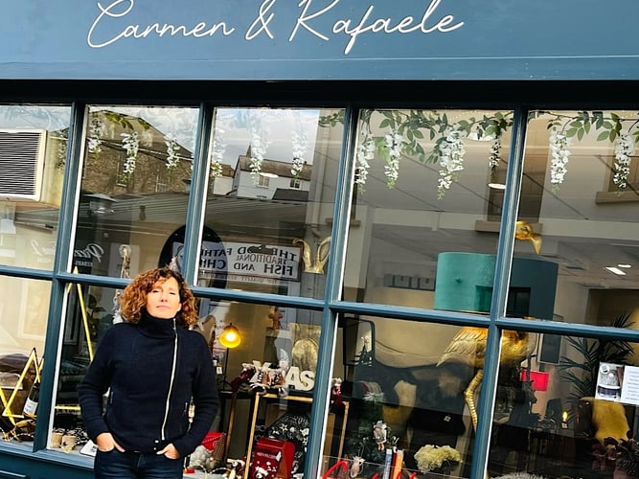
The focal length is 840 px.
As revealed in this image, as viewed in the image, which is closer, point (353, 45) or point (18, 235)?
point (353, 45)

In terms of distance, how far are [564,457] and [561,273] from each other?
878 millimetres

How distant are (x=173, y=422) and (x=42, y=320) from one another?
1.65 m

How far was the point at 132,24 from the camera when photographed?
14.7 feet

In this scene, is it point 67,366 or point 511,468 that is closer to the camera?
point 511,468

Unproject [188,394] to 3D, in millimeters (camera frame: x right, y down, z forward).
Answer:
(-571, 673, 3641)

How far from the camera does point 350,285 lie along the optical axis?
420 cm

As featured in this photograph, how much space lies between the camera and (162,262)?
185 inches

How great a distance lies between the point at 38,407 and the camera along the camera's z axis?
15.2 feet

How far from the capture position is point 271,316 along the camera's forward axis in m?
4.43

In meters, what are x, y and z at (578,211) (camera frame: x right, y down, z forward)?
(1.26, -0.14, 4.10)

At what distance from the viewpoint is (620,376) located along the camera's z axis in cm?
387

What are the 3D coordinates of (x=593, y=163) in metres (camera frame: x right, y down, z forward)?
(1.30, -0.36, 3.99)

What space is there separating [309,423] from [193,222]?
47.7 inches

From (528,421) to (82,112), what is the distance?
293cm

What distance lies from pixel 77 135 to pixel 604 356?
3.03 meters

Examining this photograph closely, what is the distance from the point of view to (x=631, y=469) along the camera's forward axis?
3798 millimetres

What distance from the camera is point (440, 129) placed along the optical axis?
417 centimetres

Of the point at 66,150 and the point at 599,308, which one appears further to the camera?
the point at 66,150

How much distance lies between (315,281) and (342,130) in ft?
2.56

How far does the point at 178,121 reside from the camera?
4.62m
